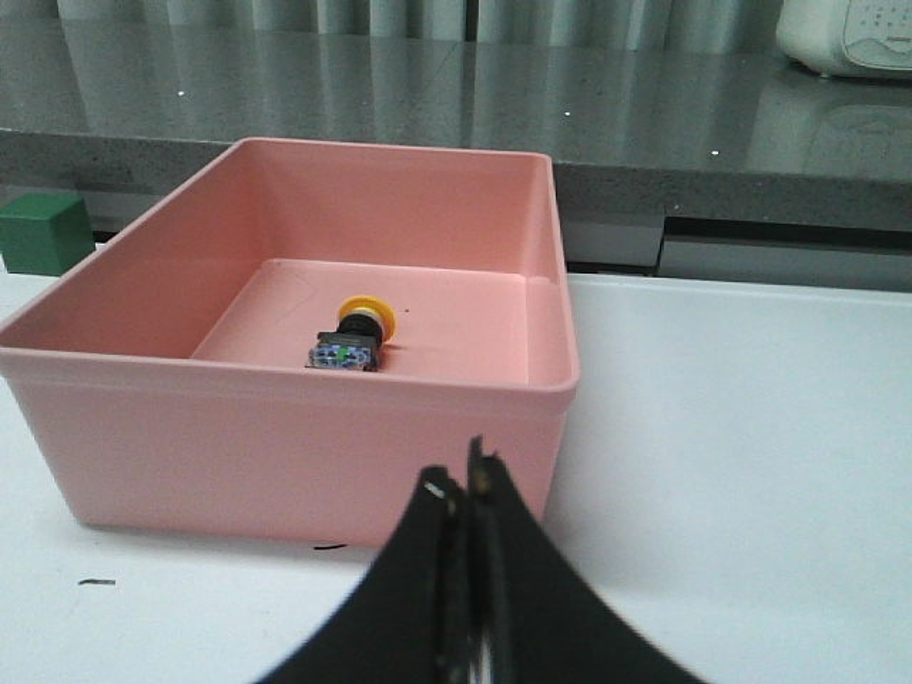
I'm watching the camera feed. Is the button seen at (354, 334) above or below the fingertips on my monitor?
Above.
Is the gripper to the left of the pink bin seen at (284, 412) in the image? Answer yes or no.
No.
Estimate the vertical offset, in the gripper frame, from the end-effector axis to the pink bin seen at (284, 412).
60 mm down.
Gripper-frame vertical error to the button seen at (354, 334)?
86 mm down.
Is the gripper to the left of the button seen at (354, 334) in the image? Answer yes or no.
No.
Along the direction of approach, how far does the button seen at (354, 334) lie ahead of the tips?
Approximately 306 mm.
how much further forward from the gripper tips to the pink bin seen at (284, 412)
Approximately 151 mm.
